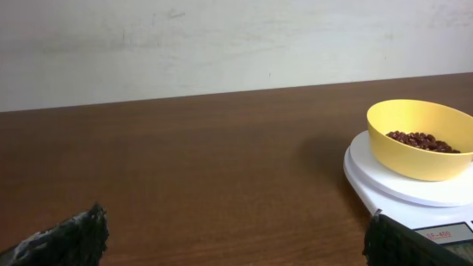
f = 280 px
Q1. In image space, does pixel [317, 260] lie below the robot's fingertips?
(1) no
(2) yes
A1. 2

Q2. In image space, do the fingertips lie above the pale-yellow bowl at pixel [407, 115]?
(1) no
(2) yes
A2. 1

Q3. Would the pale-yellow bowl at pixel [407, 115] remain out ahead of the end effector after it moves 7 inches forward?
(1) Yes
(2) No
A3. 1

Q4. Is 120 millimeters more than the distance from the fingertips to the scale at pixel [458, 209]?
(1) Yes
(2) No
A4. 2

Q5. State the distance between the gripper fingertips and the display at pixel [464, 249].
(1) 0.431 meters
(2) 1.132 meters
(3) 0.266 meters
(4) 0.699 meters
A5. 3

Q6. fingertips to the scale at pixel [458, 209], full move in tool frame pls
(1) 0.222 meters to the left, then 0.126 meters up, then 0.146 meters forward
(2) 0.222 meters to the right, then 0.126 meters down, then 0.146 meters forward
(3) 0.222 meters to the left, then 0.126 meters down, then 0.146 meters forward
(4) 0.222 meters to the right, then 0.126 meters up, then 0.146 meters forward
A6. 2

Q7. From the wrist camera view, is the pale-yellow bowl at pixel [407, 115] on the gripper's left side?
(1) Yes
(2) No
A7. 2

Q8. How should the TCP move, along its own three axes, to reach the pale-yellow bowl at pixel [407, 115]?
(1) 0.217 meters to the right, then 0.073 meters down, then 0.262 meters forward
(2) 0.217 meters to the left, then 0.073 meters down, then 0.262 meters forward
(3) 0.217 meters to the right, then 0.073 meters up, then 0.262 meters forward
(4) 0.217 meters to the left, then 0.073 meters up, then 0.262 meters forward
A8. 1

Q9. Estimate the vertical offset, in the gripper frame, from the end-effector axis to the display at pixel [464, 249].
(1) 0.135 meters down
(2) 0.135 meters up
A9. 1

